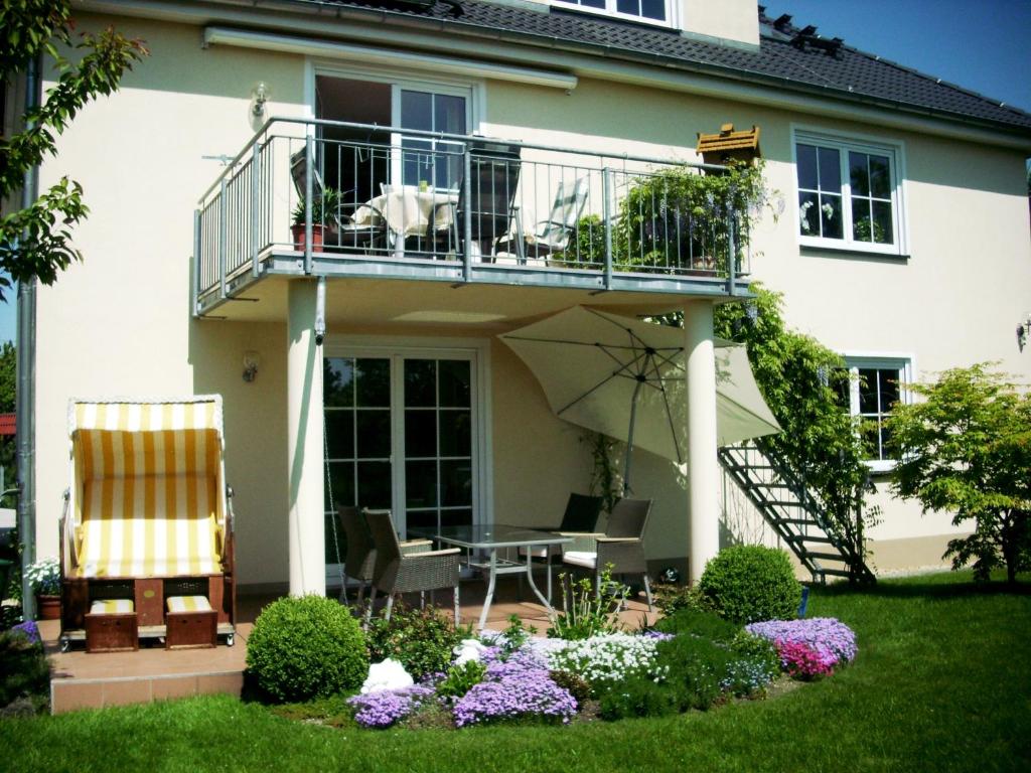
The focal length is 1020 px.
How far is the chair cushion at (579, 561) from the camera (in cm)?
909.4
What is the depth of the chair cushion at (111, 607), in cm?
789.5
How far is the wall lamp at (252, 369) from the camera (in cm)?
991.4
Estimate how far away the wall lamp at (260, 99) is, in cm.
1010.2
